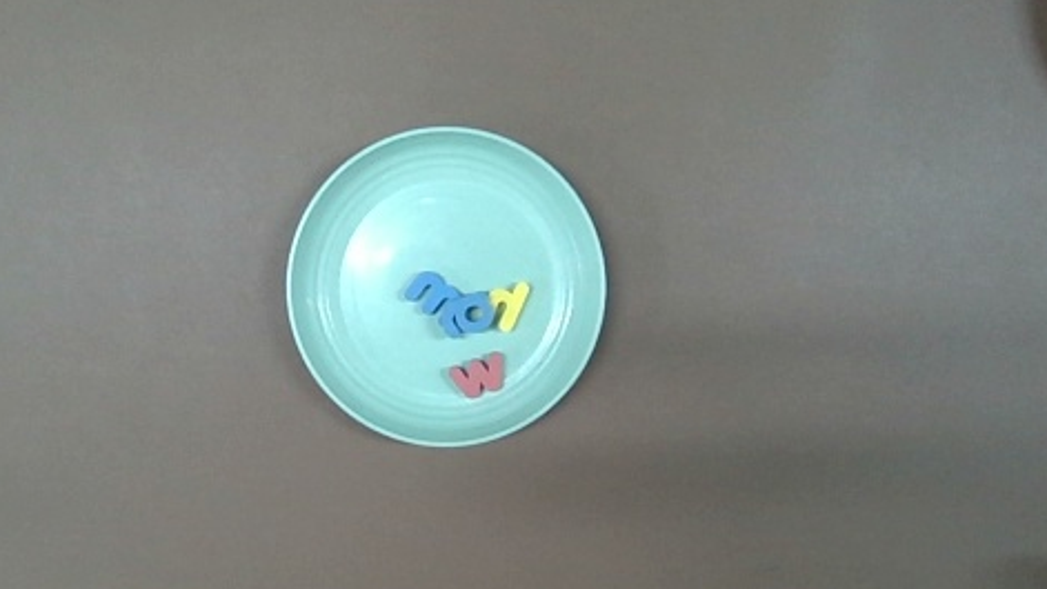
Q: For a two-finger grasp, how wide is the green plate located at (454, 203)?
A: Around 199 mm
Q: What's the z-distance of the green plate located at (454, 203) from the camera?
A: Around 554 mm
